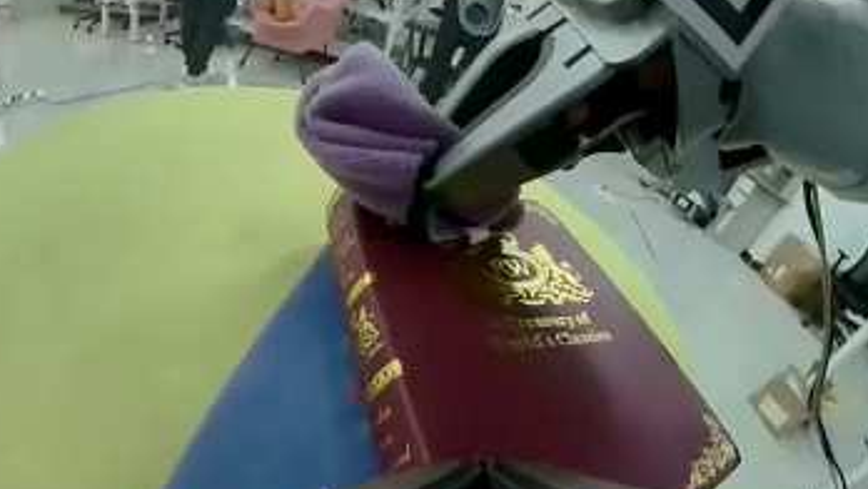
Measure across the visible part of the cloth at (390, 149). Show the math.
True size ≈ 11.6 cm
Edge pixels: (316, 75), (477, 236)
Size in the image = √((477 - 316)² + (236 - 75)²) = 228 px
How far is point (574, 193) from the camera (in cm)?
303.2
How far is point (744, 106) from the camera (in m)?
0.135
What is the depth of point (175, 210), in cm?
20.5
